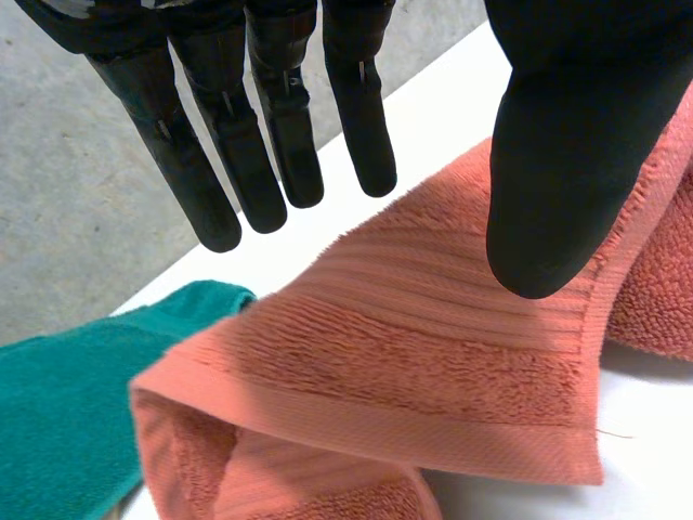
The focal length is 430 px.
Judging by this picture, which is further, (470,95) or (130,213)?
(130,213)

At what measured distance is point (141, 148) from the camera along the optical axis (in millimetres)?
574

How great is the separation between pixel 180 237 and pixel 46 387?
36.5 cm

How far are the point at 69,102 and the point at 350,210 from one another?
39.4 cm

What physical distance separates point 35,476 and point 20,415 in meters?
0.048

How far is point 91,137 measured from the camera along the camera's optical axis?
54.2 cm

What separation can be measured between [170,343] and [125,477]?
0.343 feet

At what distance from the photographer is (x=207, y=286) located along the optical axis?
15.21 inches

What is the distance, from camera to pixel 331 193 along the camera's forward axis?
0.489 metres

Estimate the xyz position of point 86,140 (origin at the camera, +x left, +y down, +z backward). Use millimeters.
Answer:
(335, -158, -540)

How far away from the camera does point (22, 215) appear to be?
521 millimetres

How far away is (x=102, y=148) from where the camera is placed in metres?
0.551

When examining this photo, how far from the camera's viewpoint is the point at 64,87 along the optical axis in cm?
51.9

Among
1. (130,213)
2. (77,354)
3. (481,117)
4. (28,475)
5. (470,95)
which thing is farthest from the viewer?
(130,213)

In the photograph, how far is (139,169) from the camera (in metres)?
0.578

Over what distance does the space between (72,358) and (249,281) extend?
0.159 m

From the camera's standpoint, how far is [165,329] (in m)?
0.341

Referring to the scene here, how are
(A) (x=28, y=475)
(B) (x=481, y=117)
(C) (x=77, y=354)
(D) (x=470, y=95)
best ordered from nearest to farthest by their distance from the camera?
(A) (x=28, y=475), (C) (x=77, y=354), (B) (x=481, y=117), (D) (x=470, y=95)

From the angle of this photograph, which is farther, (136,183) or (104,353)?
(136,183)

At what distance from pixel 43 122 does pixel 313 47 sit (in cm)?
39.2

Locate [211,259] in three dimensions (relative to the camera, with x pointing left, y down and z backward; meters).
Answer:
(0.171, -0.005, -0.535)

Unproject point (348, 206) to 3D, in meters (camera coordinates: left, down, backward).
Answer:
(-0.001, -0.057, -0.427)
